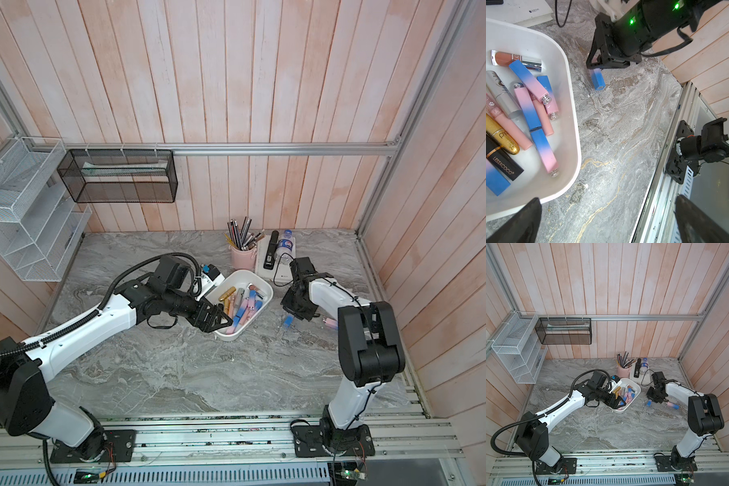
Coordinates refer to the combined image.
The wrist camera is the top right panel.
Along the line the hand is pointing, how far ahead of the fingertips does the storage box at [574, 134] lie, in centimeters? 12.6 cm along the approach axis.
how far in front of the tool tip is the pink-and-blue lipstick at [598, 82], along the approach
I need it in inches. Around 10.2 in forward.
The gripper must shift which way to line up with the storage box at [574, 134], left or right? It's left for the storage box at [574, 134].
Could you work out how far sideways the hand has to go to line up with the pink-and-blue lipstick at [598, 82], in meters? Around 0.023 m to the left.
